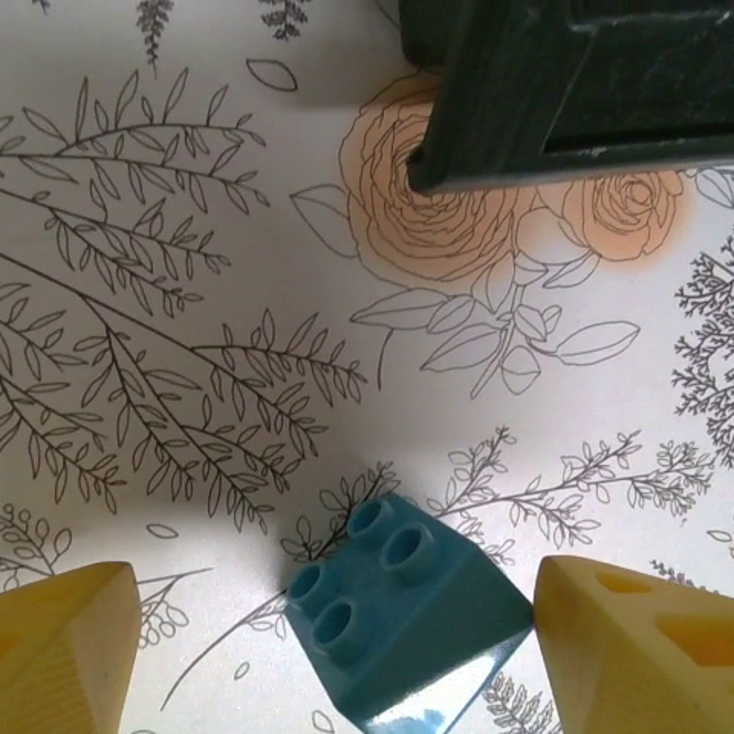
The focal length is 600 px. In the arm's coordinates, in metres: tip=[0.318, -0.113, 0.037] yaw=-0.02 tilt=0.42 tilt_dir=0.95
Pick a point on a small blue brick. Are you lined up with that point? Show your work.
Small blue brick: at (405, 623)
Going straight down, the gripper lands at: (305, 530)
Offset right in the picture ≈ 0.008 m
Offset up in the picture ≈ -0.003 m
Picture right, in the arm's axes = (cos(yaw), sin(yaw)) = (cos(-0.02), sin(-0.02)) = (1.000, -0.020)
Picture up, in the arm's axes = (-sin(yaw), cos(yaw)) = (0.020, 1.000)
Move = offset right × picture right + offset up × picture up = 0.008 × (1.000, -0.020) + (-0.003) × (0.020, 1.000) = (0.008, -0.003) m
Goal = tip + move = (0.318, -0.113) + (0.008, -0.003) = (0.326, -0.116) m
Length of the move = √(0.008² + (-0.003)²) = 0.009 m
Lined up (within 0.02 m)? 0.009 < 0.02, so yes
